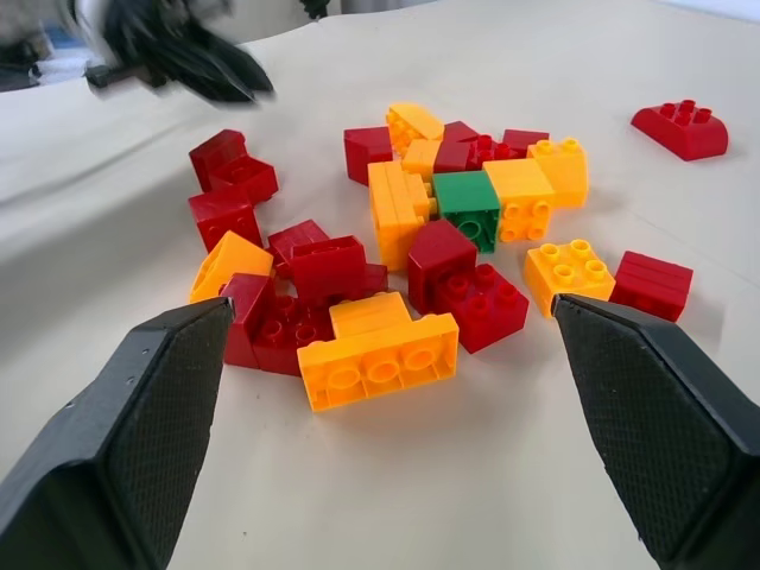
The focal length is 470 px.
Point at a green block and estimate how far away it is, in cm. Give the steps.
Position in the image: (468, 202)
Edge pixels: (439, 215), (498, 210)
Size in pixels = sqrt((498 - 439)^2 + (215 - 210)^2) = 59 px
True size: about 3.0 cm
Distance = focal length * true size / size in pixels = 470 * 3.0 / 59 = 23.9 cm
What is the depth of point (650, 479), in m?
0.07
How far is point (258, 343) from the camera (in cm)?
19.5
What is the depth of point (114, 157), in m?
0.38
